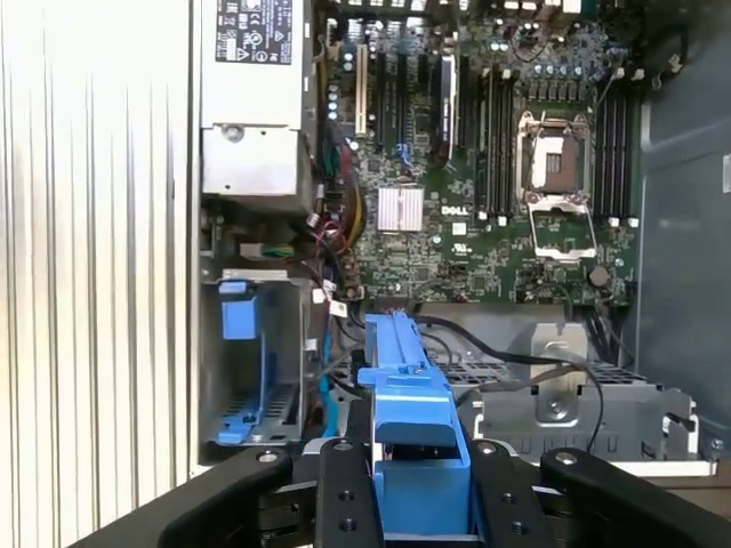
| viewer distance to the grey power supply at column 255, row 96 | 30.0 centimetres |
| deeper of the bracket at column 410, row 421 and the motherboard at column 480, row 207 | the motherboard |
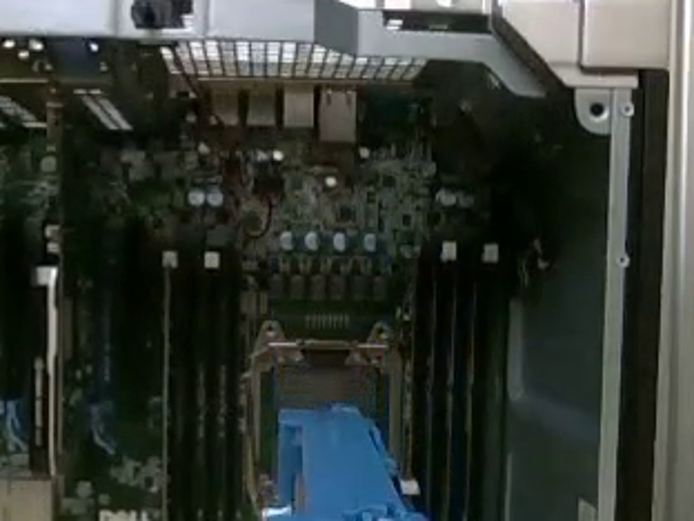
| viewer distance to the motherboard at column 123, row 372 | 42.3 centimetres |
| deeper of the surface at column 561, row 519 and the surface at column 219, row 408 | the surface at column 219, row 408 |
